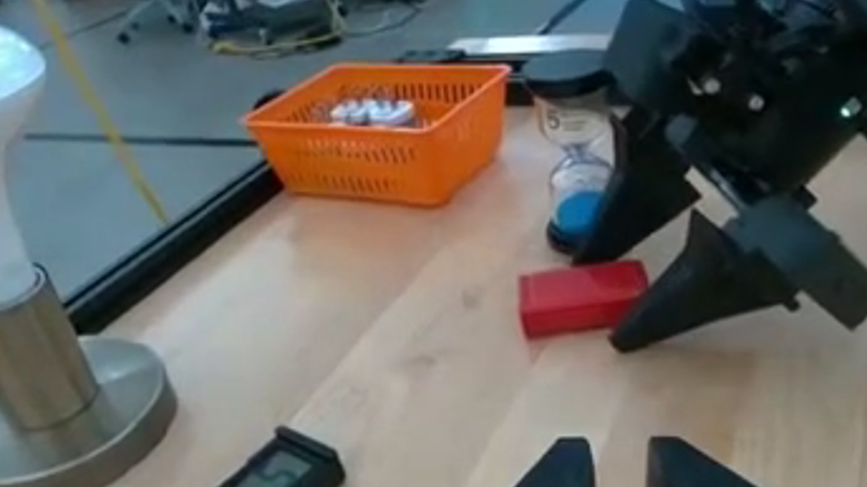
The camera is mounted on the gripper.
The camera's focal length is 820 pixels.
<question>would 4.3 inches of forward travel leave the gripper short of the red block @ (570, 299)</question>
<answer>yes</answer>
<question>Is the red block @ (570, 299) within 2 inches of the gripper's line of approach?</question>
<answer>no</answer>
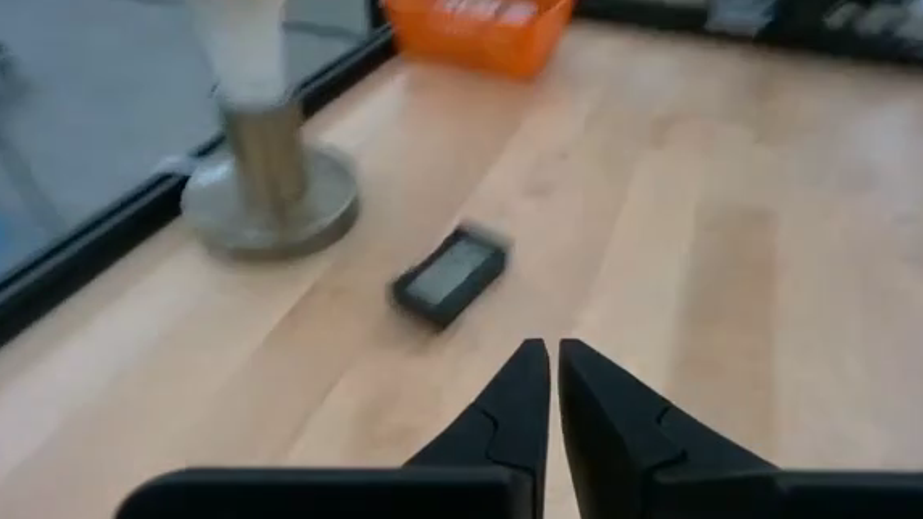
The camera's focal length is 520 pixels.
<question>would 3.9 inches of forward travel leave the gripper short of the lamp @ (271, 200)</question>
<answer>yes</answer>
